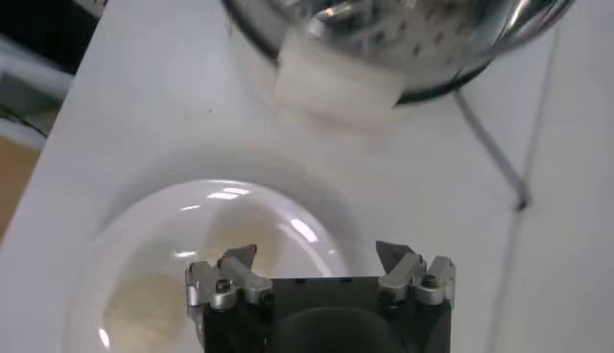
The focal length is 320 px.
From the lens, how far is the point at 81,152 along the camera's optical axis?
36.8 cm

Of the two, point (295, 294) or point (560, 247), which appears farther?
point (560, 247)

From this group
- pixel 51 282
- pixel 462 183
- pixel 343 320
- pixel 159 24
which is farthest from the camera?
pixel 462 183

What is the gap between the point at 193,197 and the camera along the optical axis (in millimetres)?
359

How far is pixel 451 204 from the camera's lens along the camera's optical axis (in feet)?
1.411

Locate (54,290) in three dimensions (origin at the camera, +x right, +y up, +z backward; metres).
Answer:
(-0.285, -0.121, -0.350)

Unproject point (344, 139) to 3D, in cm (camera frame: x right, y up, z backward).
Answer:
(4.7, 5.6, -41.6)

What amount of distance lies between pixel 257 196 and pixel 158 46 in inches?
8.89

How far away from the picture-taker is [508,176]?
447 mm

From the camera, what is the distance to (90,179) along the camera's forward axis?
367mm

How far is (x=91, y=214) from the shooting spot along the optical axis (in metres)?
0.363

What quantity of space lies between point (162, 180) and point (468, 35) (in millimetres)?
342

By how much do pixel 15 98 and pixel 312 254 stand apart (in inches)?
38.45

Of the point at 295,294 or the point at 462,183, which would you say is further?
the point at 462,183

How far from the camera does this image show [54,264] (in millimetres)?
353

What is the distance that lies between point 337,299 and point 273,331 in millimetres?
34

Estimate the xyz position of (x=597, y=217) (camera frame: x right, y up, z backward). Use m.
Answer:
(0.425, -0.052, -0.461)

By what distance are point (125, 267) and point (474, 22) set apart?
0.402 m

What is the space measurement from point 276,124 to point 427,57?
23.3 cm

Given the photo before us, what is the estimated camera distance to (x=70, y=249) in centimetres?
35.7

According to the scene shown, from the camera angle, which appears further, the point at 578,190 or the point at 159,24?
the point at 578,190

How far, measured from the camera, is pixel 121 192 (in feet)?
1.214

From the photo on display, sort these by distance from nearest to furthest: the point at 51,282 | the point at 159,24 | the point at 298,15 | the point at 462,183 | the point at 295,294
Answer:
the point at 295,294
the point at 298,15
the point at 51,282
the point at 159,24
the point at 462,183
